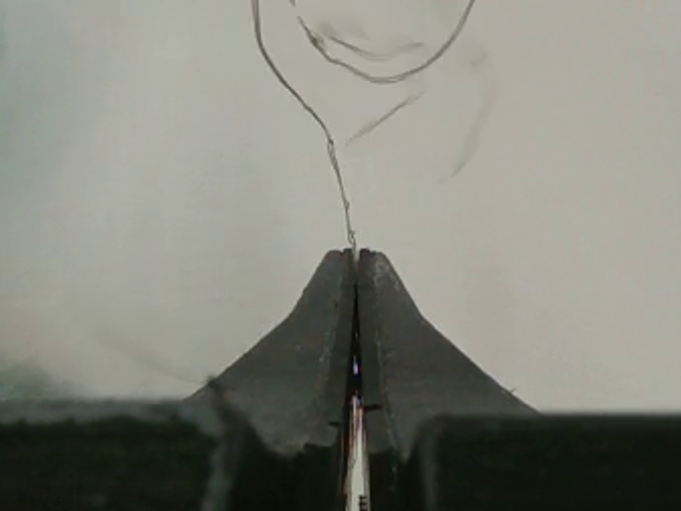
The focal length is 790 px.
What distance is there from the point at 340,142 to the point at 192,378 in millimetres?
170

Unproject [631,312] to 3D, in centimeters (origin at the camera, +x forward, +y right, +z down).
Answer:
(44.2, 16.3, 3.1)

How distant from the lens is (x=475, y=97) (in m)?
0.502

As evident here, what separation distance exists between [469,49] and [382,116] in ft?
0.250

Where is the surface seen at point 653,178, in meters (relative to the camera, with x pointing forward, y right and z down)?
(0.467, 0.188, -0.046)

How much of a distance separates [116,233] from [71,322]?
60 mm

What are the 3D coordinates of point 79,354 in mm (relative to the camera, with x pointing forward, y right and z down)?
(473, -152, 57)

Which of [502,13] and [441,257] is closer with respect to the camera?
[441,257]

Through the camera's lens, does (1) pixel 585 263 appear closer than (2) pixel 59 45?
Yes

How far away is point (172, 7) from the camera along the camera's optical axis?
55.9cm

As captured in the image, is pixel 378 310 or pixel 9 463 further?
pixel 378 310

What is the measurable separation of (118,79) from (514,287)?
302 mm

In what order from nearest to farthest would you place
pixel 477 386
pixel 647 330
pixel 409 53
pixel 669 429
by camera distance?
pixel 669 429 < pixel 477 386 < pixel 647 330 < pixel 409 53

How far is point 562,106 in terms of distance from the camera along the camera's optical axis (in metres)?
0.492

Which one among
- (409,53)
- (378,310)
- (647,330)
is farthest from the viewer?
(409,53)

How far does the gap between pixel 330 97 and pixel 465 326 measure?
0.575ft

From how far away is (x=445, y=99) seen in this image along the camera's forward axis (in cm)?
50.4

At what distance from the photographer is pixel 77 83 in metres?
0.544

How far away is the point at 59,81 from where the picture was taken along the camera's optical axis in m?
0.546

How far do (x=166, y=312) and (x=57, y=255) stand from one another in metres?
0.084

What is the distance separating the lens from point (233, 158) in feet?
1.665

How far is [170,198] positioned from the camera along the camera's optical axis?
1.649 feet

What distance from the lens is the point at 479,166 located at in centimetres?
48.4
